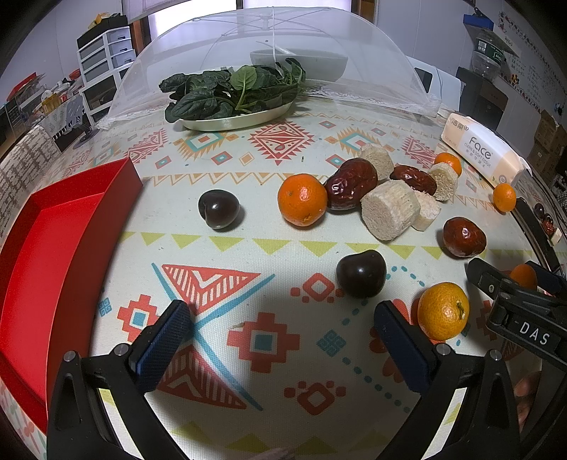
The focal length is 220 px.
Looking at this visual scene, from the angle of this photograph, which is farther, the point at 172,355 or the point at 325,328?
the point at 325,328

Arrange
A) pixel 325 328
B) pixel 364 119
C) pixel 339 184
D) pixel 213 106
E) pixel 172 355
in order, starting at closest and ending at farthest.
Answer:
pixel 172 355
pixel 325 328
pixel 339 184
pixel 213 106
pixel 364 119

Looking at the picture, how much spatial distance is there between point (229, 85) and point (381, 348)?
0.29 m

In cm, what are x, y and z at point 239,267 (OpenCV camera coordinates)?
(-2.6, 1.7, 12.9)

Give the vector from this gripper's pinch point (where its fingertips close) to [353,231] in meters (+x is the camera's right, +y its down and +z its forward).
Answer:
(0.049, -0.039, 0.014)

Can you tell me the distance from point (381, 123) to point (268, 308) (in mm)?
299

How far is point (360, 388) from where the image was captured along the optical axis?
0.09 metres

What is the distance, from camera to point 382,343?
10.0 cm

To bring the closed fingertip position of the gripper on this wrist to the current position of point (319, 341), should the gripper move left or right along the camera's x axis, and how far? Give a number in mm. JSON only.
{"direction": "right", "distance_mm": 19}

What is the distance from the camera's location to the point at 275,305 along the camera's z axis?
0.377 ft

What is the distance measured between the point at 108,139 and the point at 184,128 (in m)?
0.19

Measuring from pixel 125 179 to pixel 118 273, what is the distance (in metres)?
0.08

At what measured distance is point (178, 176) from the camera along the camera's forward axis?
183 mm

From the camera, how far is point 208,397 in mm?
83

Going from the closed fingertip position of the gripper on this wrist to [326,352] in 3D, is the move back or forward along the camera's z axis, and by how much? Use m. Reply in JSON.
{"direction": "back", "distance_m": 0.031}

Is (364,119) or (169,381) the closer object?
(169,381)

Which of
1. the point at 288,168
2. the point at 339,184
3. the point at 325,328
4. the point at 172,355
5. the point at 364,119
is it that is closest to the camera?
the point at 172,355

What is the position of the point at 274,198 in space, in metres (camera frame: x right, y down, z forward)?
(-0.006, -0.031, 0.164)

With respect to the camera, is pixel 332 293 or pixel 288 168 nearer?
pixel 332 293

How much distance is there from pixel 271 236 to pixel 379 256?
69 mm

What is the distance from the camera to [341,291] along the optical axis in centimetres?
12.0

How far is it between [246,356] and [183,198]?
131 millimetres

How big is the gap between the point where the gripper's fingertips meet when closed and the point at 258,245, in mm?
35

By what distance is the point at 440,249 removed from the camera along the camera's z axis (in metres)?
0.14

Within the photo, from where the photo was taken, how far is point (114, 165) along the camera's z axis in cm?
15.1

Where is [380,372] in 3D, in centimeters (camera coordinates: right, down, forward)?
(5.1, 7.0, 9.1)

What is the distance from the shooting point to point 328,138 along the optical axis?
0.22 metres
